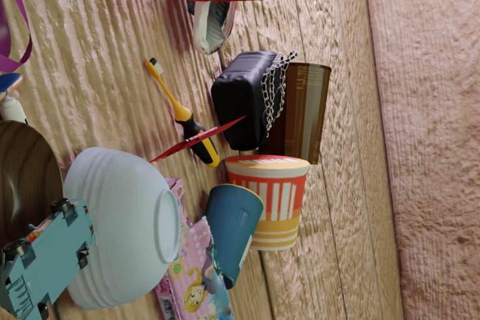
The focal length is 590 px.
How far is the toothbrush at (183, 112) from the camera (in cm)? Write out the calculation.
Edge pixels: (147, 60), (216, 166)
True size parallel to the image plane: about 16.0 cm
Apparent size = sqrt((216 - 147)^2 + (166 - 60)^2) = 126 px
Depth = focal length * true size / apparent size = 590 * 16.0 / 126 = 74.9 cm
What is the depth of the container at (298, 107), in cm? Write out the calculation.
Edge pixels: (309, 63), (289, 156)
True size parallel to the image plane: about 16.7 cm
Apparent size = sqrt((309 - 289)^2 + (156 - 63)^2) = 95 px
Depth = focal length * true size / apparent size = 590 * 16.7 / 95 = 103.7 cm
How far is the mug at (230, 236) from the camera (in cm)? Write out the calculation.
Edge pixels: (258, 196), (226, 286)
True size parallel to the image plane: about 12.7 cm
Apparent size = sqrt((258 - 226)^2 + (286 - 196)^2) = 96 px
Depth = focal length * true size / apparent size = 590 * 12.7 / 96 = 78.1 cm
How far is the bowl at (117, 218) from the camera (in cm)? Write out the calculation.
Edge pixels: (115, 149), (115, 307)
True size parallel to the image plane: about 14.4 cm
Apparent size = 307 - 149 = 158 px
Depth = focal length * true size / apparent size = 590 * 14.4 / 158 = 53.8 cm
